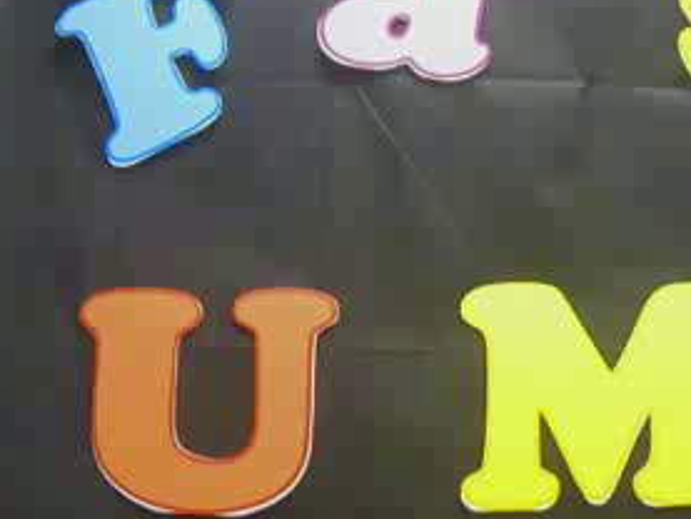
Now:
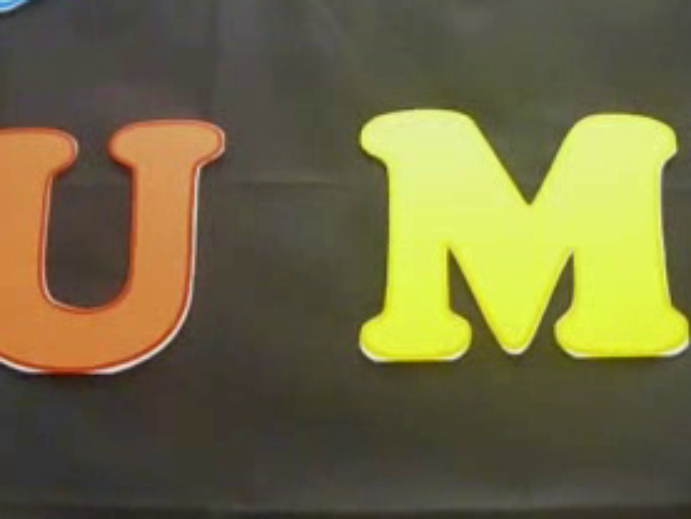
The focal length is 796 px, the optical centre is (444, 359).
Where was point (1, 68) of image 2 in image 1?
[122, 222]
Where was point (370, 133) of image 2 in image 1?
[469, 304]
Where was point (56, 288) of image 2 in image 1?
[186, 438]
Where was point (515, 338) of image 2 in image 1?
[597, 490]
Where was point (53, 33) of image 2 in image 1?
[169, 189]
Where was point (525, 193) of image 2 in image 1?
[607, 360]
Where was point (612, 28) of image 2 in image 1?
[685, 196]
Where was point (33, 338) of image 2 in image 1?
[165, 482]
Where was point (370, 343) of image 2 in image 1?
[470, 495]
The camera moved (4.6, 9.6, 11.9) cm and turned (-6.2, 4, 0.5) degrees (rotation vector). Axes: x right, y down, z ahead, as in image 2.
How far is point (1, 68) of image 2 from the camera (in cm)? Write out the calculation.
Match in image 1: (122, 222)
Lens distortion: too large to triangulate
Estimated depth ≈ 77.5 cm
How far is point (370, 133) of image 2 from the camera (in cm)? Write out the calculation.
Match in image 1: (469, 304)
Lens distortion: too large to triangulate
Estimated depth ≈ 80.8 cm
